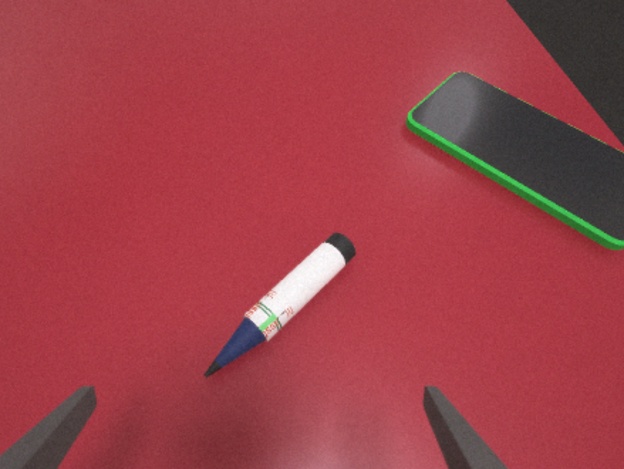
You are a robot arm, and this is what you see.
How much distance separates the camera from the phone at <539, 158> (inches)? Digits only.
10.0

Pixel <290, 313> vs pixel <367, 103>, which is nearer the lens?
pixel <290, 313>

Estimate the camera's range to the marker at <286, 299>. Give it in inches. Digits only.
7.4

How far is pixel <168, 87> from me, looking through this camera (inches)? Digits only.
11.2

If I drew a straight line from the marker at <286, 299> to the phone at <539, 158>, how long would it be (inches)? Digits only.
7.1

